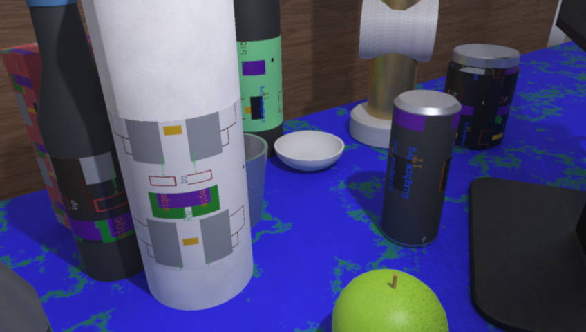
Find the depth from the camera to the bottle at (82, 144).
approximately 289 mm
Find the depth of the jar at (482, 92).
approximately 513 mm
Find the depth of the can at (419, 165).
approximately 338 mm
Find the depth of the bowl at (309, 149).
approximately 551 mm
